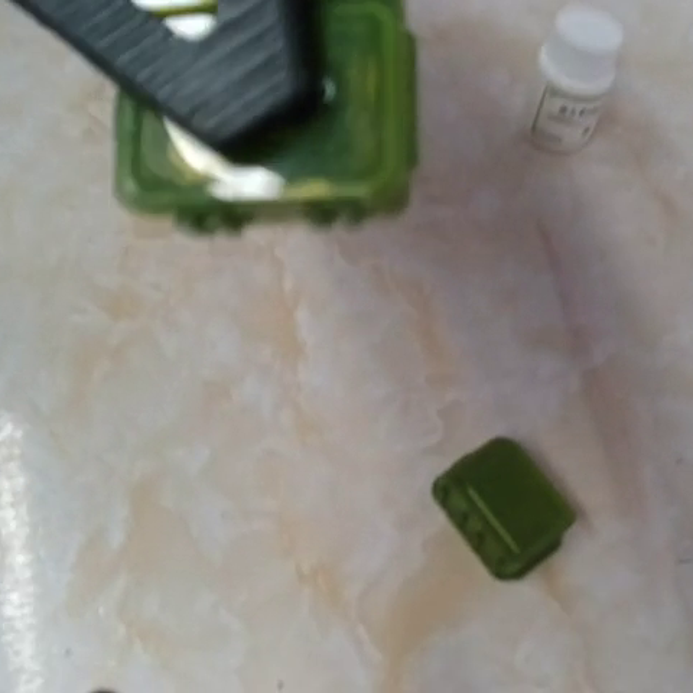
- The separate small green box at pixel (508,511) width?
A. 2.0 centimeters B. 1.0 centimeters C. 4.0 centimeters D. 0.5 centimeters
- C
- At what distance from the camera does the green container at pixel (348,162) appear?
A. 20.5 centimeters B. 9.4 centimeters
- B
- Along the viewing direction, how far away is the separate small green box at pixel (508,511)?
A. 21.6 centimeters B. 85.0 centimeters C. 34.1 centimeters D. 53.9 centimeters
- A
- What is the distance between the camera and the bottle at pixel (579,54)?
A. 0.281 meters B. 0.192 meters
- A
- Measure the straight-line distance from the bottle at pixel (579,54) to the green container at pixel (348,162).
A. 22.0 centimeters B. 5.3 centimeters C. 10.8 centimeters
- A
